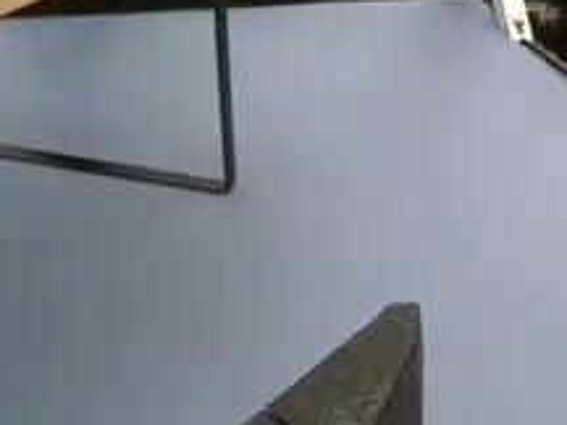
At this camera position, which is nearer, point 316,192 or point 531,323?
point 531,323

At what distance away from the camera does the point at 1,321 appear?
0.382 metres

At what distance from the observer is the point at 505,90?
60.8 cm

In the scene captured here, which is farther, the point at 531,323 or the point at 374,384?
the point at 531,323

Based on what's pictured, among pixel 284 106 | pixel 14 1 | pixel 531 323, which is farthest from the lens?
pixel 284 106

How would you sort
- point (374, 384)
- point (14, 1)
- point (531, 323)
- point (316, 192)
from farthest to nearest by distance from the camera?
point (316, 192) > point (531, 323) > point (14, 1) > point (374, 384)

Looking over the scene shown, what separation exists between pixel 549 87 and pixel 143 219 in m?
0.327

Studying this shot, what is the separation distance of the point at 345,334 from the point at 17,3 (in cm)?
18.1

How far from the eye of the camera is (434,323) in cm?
37.2

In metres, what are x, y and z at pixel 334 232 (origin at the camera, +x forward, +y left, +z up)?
(0.441, -0.028, -0.010)

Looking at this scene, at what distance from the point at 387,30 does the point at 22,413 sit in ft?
1.624

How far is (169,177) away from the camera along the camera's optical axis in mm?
487

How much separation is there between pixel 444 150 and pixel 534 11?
31.5 centimetres

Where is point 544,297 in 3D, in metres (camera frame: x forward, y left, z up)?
(0.387, -0.123, -0.040)

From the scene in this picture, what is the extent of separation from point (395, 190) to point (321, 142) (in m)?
0.072

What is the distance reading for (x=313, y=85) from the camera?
0.618 m

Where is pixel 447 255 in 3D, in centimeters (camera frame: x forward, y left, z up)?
(41.9, -8.3, -2.2)

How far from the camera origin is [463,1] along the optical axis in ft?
2.670

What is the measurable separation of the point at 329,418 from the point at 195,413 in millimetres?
265

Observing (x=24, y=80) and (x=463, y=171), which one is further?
(x=24, y=80)

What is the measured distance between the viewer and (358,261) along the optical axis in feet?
1.373

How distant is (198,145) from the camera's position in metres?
0.529

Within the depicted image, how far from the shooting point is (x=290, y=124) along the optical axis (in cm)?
55.7
